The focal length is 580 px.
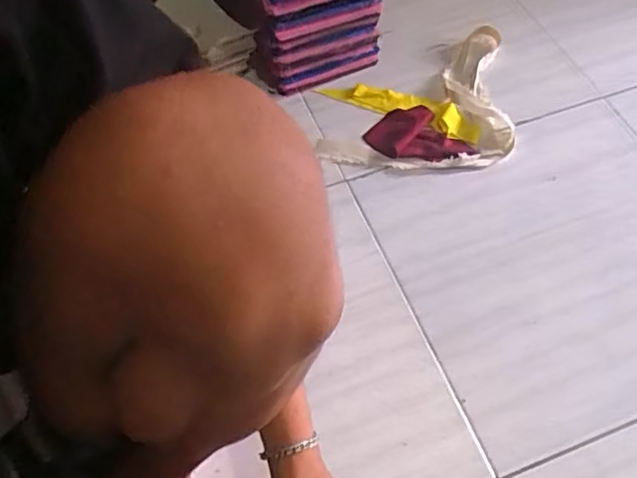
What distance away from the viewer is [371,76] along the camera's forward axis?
36.85 inches

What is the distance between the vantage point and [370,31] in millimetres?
855

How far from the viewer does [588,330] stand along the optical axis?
0.66 metres

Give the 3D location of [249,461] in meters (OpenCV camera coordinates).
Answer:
(-0.072, 0.230, 0.598)

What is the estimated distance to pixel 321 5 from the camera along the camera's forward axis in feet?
2.57

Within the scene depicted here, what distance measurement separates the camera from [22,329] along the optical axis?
295 mm

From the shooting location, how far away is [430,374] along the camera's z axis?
2.069 ft

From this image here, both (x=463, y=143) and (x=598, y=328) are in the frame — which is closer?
(x=598, y=328)

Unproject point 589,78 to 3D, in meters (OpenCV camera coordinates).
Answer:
(0.417, -0.247, 0.893)

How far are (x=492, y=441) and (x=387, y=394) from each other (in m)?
0.12

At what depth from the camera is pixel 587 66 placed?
0.91 meters

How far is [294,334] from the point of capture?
21.6 cm

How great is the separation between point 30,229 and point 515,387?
552 millimetres

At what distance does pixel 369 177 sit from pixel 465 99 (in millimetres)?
194

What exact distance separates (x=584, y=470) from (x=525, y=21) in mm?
692

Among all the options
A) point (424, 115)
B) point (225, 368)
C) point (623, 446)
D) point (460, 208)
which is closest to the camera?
point (225, 368)

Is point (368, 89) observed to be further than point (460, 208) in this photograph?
Yes

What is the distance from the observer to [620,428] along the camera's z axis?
60.1 cm

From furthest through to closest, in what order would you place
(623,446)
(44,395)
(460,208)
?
(460,208)
(623,446)
(44,395)

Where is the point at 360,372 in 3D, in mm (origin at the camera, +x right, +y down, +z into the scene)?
(46, 146, 634)

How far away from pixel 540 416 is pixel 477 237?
22.9cm

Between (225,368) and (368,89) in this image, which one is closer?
(225,368)

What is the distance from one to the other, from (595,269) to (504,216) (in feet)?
0.41
